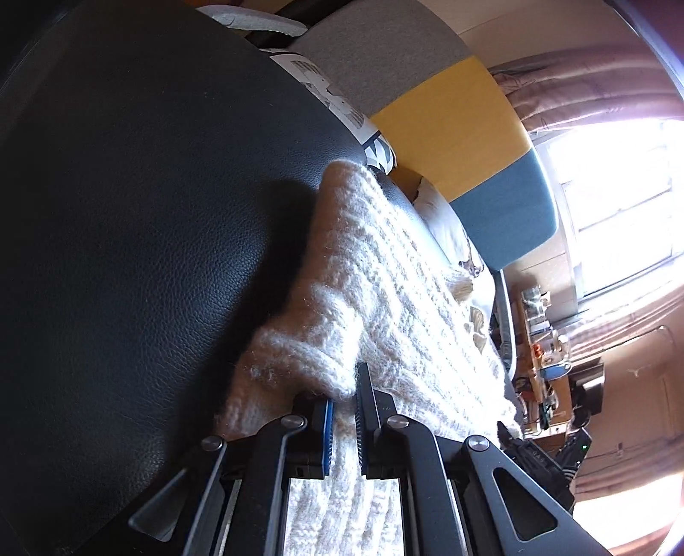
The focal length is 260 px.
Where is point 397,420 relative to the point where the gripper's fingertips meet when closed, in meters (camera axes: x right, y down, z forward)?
(0.019, 0.006, -0.050)

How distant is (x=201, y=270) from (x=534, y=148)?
1.073 meters

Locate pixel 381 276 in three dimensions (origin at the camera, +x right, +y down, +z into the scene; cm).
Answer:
(2.5, -1.4, 16.2)

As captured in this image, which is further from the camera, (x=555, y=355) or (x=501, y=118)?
(x=555, y=355)

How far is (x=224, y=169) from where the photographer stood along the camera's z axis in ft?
0.446

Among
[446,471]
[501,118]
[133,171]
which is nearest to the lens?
[446,471]

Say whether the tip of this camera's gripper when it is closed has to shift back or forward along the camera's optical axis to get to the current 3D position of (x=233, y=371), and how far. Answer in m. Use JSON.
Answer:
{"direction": "back", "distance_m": 0.023}

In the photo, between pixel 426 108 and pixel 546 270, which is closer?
pixel 426 108

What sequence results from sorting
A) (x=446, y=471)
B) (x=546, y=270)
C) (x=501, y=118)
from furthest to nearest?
(x=546, y=270)
(x=501, y=118)
(x=446, y=471)

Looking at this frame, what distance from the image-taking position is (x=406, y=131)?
66.7 centimetres

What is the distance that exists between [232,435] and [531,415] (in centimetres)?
196.6

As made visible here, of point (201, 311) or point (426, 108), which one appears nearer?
point (201, 311)

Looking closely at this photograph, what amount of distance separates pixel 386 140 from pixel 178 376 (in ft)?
2.488

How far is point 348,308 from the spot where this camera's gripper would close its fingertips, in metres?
0.031

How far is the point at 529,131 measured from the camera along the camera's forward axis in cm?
63.9

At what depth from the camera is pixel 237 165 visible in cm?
14.4

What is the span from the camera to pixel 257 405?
0.311 feet

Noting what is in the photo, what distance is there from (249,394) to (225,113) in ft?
0.637

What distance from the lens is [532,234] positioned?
80.8 centimetres

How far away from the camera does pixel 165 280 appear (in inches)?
3.79

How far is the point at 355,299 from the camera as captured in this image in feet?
0.458

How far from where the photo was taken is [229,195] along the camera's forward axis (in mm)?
135

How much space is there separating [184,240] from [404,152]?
794mm

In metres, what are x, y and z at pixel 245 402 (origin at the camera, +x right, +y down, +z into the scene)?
(-0.038, 0.041, 0.094)

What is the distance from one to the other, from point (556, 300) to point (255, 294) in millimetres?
1787

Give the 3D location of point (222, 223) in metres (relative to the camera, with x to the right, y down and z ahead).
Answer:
(-0.064, -0.041, 0.126)

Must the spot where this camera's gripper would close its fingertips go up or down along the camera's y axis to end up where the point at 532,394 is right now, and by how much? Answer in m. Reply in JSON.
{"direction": "down", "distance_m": 0.521}
